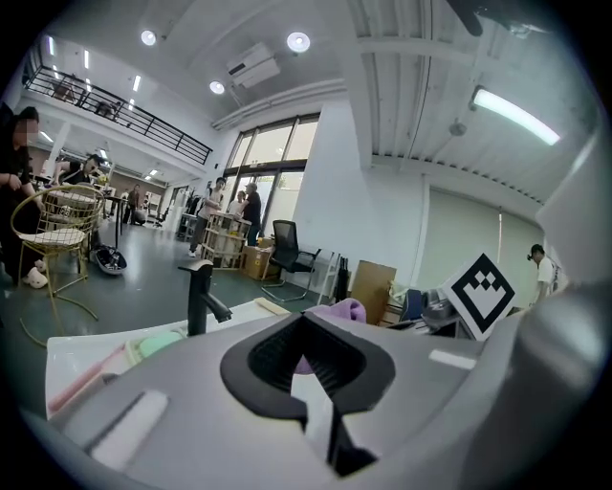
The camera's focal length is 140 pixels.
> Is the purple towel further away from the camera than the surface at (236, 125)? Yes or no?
No.
